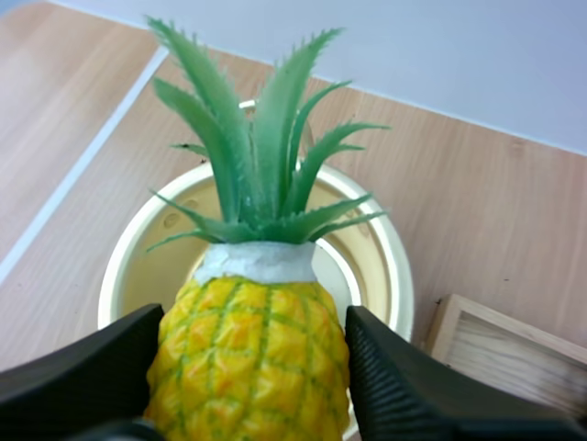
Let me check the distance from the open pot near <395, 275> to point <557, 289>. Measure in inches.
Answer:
5.4 in
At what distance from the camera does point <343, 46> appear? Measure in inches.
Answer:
12.3 in
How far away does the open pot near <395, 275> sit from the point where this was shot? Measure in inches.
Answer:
7.0 in
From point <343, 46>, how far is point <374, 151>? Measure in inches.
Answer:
4.1 in
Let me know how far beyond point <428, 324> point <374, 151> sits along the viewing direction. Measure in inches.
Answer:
2.1 in
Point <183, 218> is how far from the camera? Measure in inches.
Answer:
8.9 in
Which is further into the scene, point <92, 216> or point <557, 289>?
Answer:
point <92, 216>
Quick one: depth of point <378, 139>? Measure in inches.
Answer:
11.6 in
